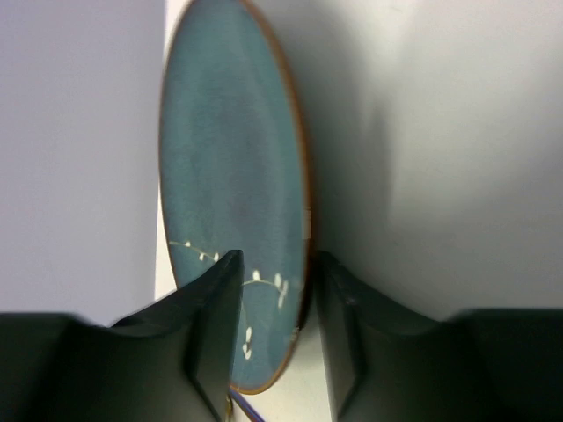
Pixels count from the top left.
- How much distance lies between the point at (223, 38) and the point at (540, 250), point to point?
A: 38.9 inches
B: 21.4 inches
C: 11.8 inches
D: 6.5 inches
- D
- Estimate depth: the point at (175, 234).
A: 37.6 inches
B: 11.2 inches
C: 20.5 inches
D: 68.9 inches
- B
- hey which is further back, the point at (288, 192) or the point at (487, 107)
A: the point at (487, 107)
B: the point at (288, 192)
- B
